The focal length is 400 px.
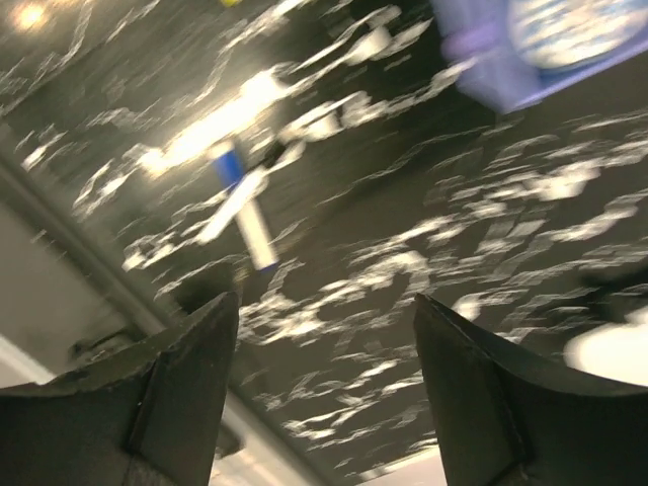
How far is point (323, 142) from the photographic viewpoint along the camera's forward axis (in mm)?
293

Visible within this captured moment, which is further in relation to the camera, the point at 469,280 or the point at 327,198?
the point at 469,280

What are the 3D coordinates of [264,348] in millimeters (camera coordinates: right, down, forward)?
(-62, 100, 391)

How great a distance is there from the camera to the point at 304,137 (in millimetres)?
291

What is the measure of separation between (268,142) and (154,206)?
0.107 meters

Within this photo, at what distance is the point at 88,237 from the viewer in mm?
327

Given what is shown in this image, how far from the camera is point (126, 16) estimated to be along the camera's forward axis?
250 millimetres

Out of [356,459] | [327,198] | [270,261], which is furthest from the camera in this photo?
[356,459]

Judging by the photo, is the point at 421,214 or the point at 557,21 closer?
the point at 557,21

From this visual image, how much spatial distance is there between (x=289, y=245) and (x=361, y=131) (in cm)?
11.1

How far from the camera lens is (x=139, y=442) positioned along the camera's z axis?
71 mm

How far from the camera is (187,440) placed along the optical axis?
9.5 centimetres

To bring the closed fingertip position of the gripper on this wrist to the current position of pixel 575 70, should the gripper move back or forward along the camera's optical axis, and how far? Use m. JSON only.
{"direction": "forward", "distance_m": 0.057}

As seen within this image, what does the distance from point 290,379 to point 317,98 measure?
279 mm

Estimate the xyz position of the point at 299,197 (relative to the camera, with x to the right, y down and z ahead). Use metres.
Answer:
(-0.023, -0.039, 0.314)

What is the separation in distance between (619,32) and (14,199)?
414mm

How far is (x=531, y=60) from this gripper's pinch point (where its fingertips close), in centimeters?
16.5

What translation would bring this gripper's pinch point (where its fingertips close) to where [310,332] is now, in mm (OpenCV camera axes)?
(-15, 63, 233)

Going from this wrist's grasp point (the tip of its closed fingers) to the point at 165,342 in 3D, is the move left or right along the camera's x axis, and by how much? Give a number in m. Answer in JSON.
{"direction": "left", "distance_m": 0.038}

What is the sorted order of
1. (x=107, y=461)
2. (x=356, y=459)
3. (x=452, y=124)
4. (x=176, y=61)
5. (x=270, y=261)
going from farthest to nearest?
(x=356, y=459) > (x=270, y=261) > (x=452, y=124) > (x=176, y=61) > (x=107, y=461)

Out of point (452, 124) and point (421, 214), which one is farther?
point (421, 214)

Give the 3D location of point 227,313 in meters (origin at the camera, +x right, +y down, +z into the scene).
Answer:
(-0.033, 0.022, 0.131)

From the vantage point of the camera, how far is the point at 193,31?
255 mm

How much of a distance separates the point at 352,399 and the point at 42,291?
12.55 inches

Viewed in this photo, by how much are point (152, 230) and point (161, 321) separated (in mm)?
97

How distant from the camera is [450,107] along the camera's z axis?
0.283 metres

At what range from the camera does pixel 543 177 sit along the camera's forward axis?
1.019ft
